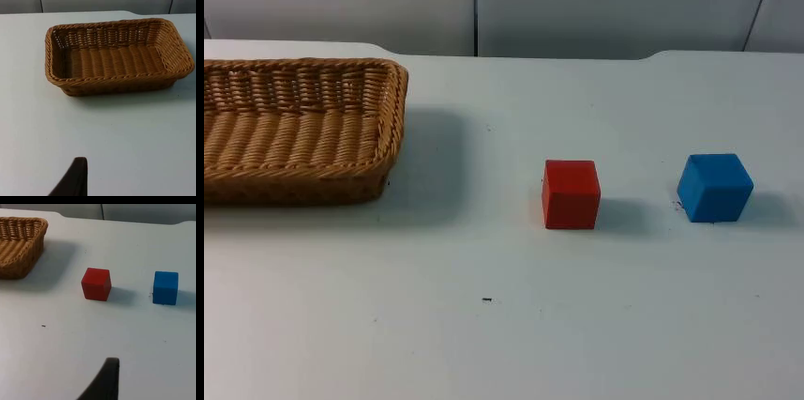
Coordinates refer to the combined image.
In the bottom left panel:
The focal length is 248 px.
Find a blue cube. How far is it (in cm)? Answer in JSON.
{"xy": [165, 287], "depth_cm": 49.5}
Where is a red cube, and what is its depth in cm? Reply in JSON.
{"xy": [96, 283], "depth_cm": 51.1}
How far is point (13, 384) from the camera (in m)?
0.428
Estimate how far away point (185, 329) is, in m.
0.485
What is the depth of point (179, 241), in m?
0.683
